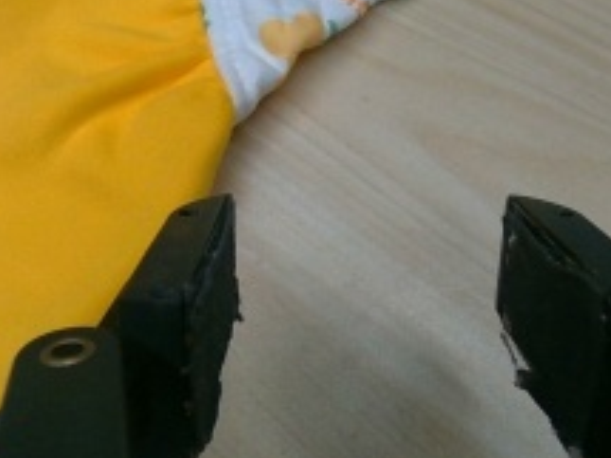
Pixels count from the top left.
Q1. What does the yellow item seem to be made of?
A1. It seems to be made of fabric.

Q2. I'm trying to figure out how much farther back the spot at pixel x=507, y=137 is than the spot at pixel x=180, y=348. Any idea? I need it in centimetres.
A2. 8.2

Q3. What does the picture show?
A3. Two black gripper jaws are over a pale, wood-grained surface, with yellow fabric and a white patterned piece of cloth at the upper left.

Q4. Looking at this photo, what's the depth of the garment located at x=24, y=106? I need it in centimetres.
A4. 14.0

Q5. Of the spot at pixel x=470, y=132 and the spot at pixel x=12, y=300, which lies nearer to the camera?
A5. spot at pixel x=12, y=300

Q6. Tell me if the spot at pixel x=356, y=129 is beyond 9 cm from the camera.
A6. Yes.

